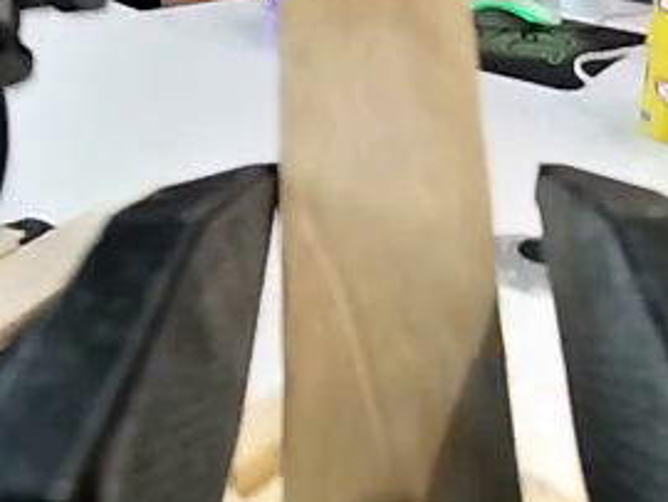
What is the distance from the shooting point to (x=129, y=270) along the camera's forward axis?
0.070 metres

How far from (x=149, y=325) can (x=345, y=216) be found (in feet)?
0.131

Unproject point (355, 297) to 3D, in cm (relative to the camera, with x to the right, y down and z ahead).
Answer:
(0.3, 0.6, 9.6)

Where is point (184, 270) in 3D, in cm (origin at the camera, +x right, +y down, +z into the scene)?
(-1.4, 0.2, 7.1)

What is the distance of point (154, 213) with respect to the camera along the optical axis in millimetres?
80

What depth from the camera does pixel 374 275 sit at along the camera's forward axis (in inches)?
3.81

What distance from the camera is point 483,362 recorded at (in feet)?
0.298

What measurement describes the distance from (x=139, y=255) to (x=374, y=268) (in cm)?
3.4

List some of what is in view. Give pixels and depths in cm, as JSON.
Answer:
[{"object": "bar", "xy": [377, 147], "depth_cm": 10.2}]

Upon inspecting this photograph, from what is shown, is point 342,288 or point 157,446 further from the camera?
point 342,288

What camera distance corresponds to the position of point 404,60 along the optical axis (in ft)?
0.342

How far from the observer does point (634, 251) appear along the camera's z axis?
0.069 meters

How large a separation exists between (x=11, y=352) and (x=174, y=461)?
0.017 m

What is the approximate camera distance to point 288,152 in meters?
0.103

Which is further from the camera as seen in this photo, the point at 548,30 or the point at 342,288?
the point at 548,30

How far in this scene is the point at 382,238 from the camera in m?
0.098

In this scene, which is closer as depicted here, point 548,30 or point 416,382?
point 416,382
